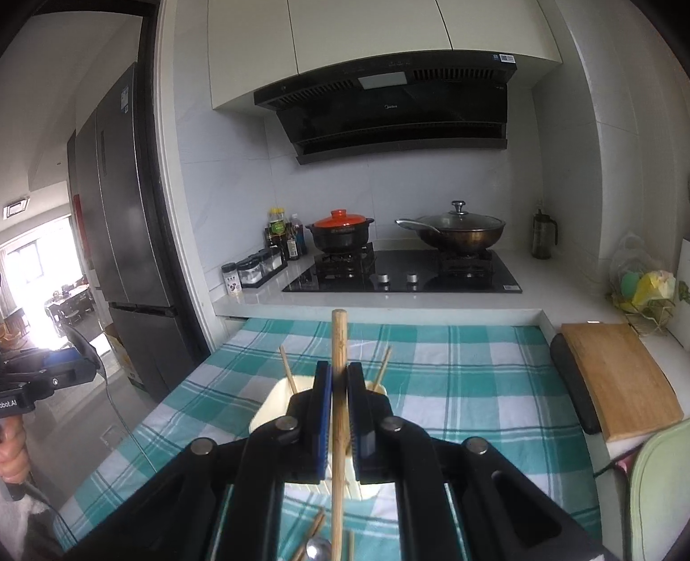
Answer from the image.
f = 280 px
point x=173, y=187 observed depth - 71.4 cm
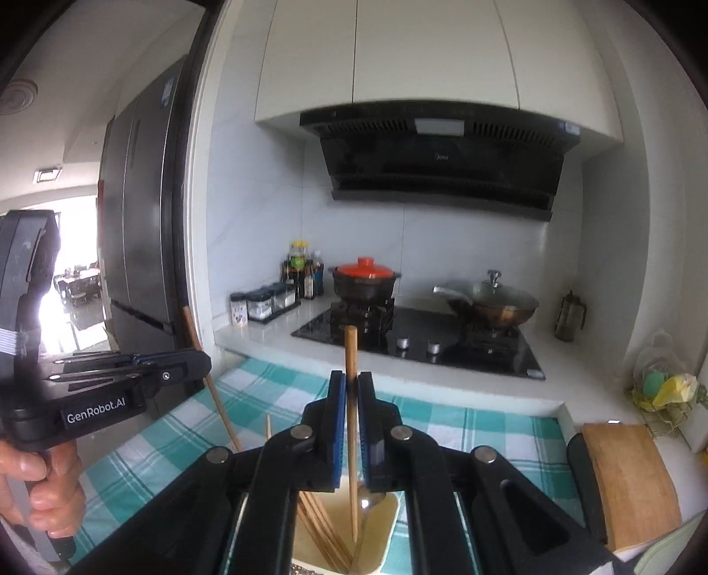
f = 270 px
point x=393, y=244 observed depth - 112.3 cm
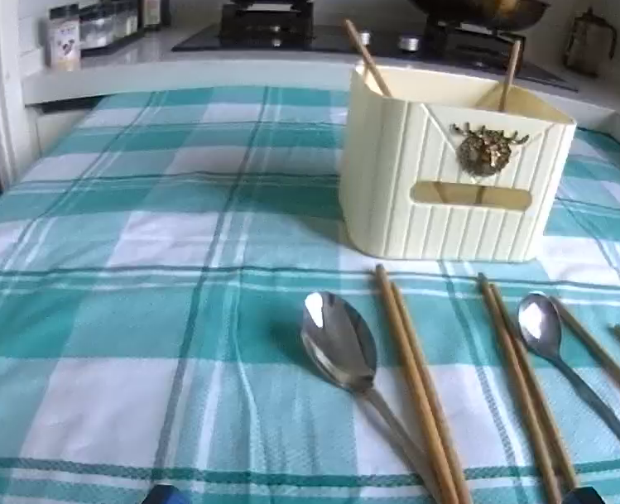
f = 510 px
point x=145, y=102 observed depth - 74.4 cm
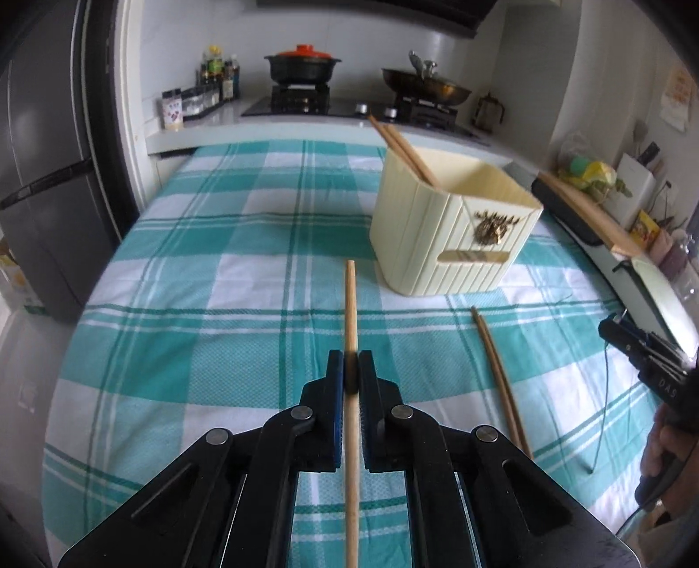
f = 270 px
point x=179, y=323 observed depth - 22.6 cm
